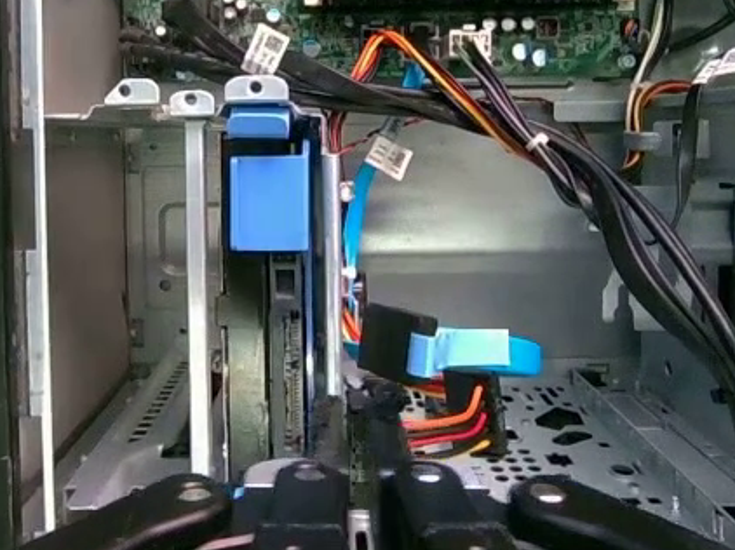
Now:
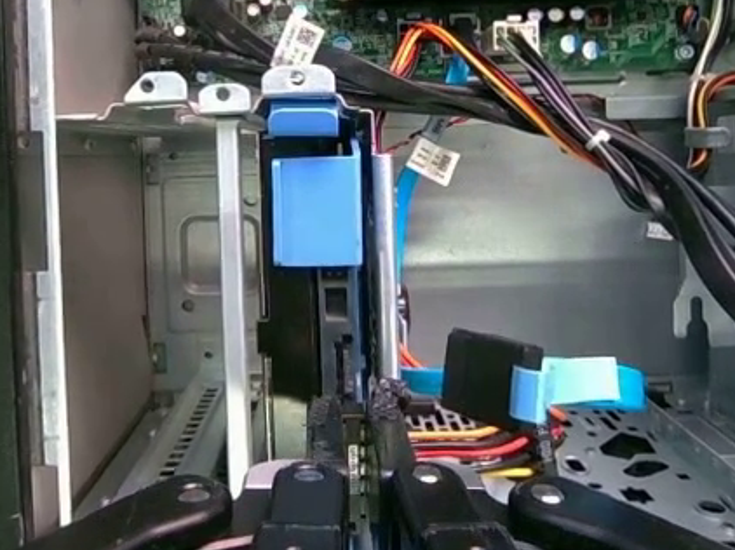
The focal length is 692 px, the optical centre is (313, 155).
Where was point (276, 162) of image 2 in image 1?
[234, 160]
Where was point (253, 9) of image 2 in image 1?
[229, 12]
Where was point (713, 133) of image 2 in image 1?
[646, 137]
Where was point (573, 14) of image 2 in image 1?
[525, 24]
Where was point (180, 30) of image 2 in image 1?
[161, 30]
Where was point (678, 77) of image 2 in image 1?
[623, 83]
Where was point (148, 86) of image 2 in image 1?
[126, 90]
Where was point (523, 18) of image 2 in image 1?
[477, 27]
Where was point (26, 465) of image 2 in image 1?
[15, 416]
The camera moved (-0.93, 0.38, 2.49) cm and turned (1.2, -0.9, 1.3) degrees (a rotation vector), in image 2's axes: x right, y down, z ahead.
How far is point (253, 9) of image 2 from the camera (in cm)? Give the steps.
Same point in image 1: (229, 12)
Lens distortion: small
Without the rotation = (229, 12) rotated by (-1.2, 0.9, -1.3) degrees = (237, 29)
Shift in y = 29 − 9 = 20 px
Pixels from centre = 29 − 155 = -126 px
Depth = (focal length × move down − pixels from centre × move ahead) ÷ shift = (692 × 0.38 − (-126) × 2.49) ÷ 20 = (262.96 − (-313.74)) ÷ 20 = 576.7 ÷ 20 = 28.8 cm
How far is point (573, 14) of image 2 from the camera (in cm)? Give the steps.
Same point in image 1: (525, 24)
Lens distortion: small
Without the rotation = (525, 24) rotated by (-1.2, 0.9, -1.3) degrees = (533, 33)
Shift in x = 533 − 573 = -40 px
Pixels from centre = 533 − 313 = 220 px
Depth = (focal length × move right − pixels from centre × move ahead) ÷ shift = (692 × (-0.93) − 220 × 2.49) ÷ (-40) = (-643.56 − 547.8) ÷ (-40) = -1191.36 ÷ (-40) = 29.8 cm
